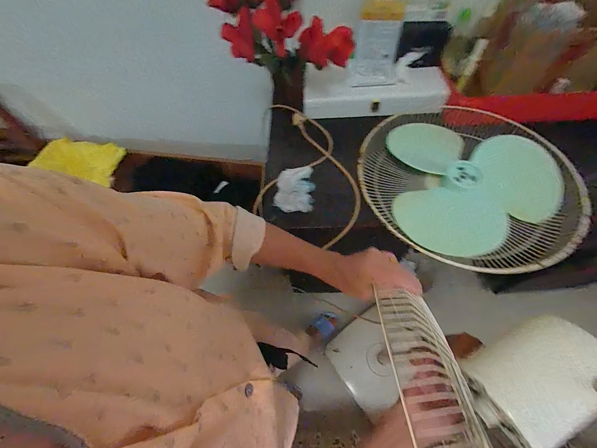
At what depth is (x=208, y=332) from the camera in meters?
0.272

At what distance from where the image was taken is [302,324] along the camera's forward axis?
1169mm

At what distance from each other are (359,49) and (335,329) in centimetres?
106.8

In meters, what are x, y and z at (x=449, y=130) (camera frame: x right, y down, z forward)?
(0.404, -0.249, 0.672)

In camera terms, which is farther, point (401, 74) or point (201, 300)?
point (401, 74)

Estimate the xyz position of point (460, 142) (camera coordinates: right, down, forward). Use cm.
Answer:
(42.7, -21.4, 66.3)

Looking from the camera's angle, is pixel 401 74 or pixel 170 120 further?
pixel 170 120

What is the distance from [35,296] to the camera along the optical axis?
149 mm

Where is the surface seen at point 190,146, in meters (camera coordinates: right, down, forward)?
(-0.486, -0.349, 1.128)

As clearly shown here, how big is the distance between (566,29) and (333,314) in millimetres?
1197

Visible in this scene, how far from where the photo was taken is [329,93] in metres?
0.709

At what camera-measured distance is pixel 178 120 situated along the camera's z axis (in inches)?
39.44

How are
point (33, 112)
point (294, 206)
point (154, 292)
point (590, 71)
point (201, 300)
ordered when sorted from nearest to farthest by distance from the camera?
point (154, 292)
point (201, 300)
point (294, 206)
point (590, 71)
point (33, 112)

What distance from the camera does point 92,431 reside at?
0.144m

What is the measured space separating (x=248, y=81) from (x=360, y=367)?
114.0cm

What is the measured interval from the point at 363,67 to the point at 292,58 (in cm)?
23.8

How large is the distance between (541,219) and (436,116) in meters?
0.354

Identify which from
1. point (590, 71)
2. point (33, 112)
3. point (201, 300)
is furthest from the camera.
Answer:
point (33, 112)

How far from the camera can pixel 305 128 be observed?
719mm

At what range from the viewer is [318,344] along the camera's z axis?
1125 mm

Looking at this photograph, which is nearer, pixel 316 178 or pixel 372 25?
pixel 316 178

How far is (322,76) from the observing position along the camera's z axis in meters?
0.689

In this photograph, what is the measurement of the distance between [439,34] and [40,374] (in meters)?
0.985
